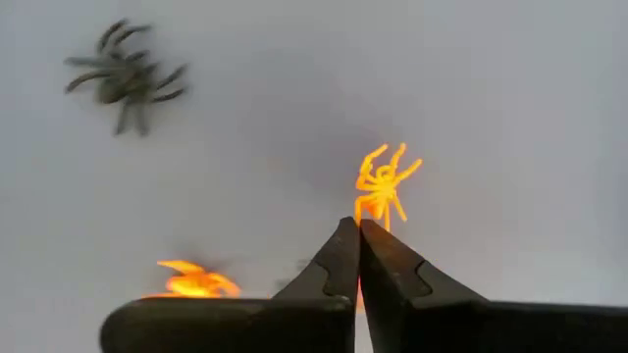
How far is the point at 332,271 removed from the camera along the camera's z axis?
6.8cm

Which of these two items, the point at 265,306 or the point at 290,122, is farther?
the point at 290,122

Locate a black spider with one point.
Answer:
(126, 76)

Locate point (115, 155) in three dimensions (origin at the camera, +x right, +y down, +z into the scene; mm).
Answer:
(-68, -8, 106)

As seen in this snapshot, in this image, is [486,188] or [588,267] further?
[588,267]

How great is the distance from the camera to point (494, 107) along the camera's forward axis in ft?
0.384

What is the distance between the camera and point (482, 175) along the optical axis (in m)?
0.126

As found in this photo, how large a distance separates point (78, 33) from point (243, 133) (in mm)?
56

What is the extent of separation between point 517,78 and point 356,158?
0.065 m

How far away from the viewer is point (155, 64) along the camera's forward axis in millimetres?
99

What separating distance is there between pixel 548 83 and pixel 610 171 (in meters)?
0.052

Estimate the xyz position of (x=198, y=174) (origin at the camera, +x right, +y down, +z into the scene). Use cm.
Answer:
(-4.2, -0.2, 11.2)

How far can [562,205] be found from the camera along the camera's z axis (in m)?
0.135

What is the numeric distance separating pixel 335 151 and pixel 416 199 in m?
0.039

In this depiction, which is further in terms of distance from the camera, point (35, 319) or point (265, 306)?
point (35, 319)

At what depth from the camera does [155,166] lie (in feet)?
0.358

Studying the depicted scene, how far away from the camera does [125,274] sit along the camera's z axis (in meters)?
0.121

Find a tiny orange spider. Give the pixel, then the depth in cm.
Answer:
[385,183], 12.2 cm

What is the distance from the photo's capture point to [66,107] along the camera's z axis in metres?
0.099
